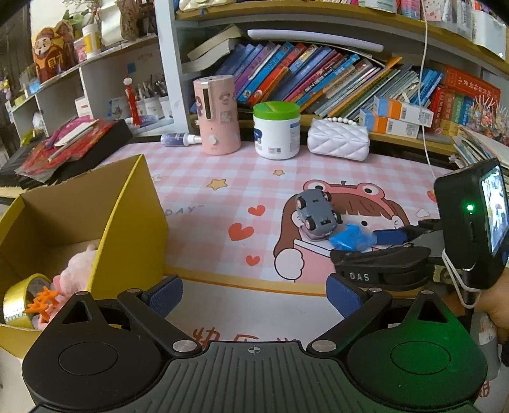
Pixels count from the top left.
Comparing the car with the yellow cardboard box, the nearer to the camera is the yellow cardboard box.
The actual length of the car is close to 64 mm.
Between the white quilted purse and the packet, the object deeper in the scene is the white quilted purse.
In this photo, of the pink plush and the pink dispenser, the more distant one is the pink dispenser.
